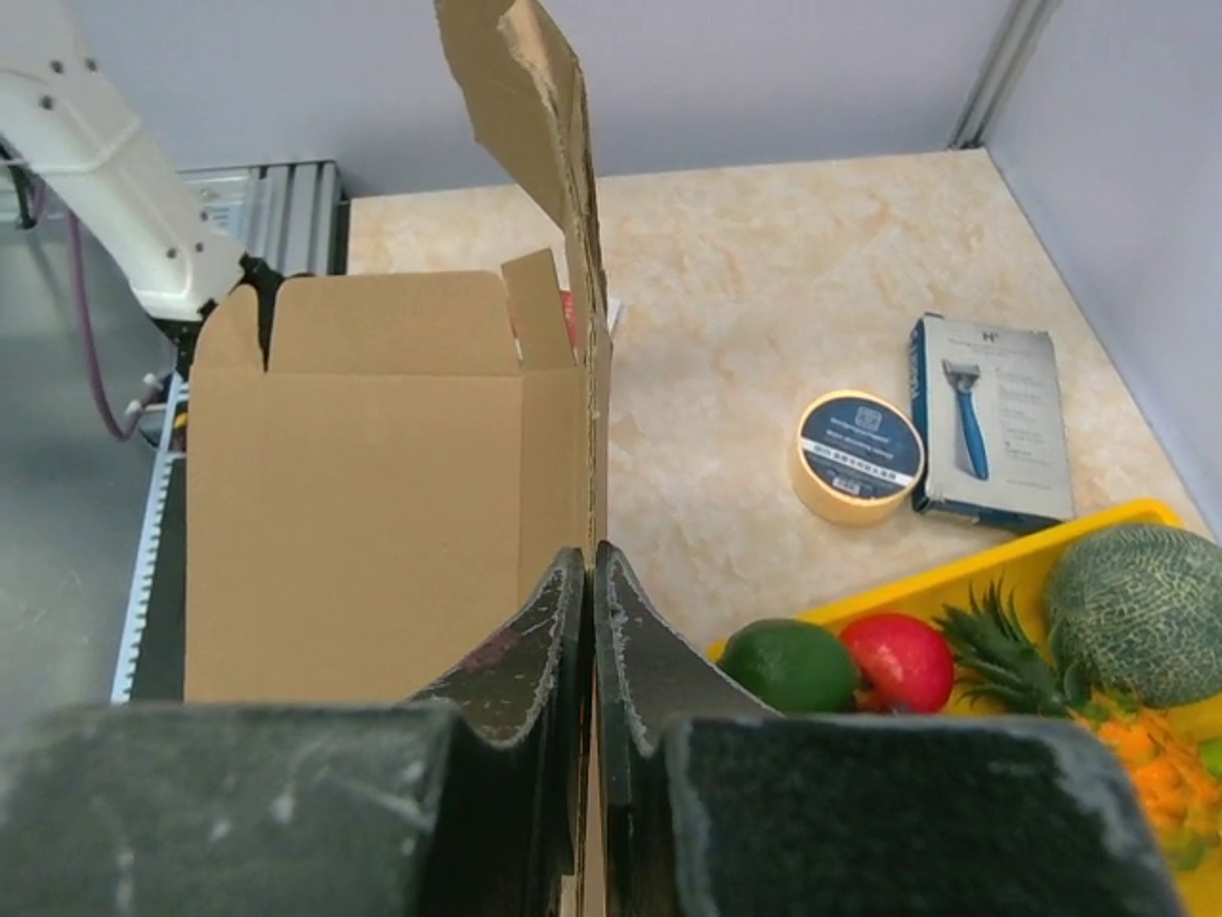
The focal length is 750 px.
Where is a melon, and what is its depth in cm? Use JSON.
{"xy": [1135, 591], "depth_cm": 45.8}
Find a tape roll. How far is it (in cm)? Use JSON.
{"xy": [854, 449], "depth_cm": 59.0}
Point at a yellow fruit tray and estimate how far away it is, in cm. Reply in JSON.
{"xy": [1024, 562], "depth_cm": 52.7}
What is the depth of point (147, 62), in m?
0.689
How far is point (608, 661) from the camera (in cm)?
9.1
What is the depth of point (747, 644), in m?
0.448
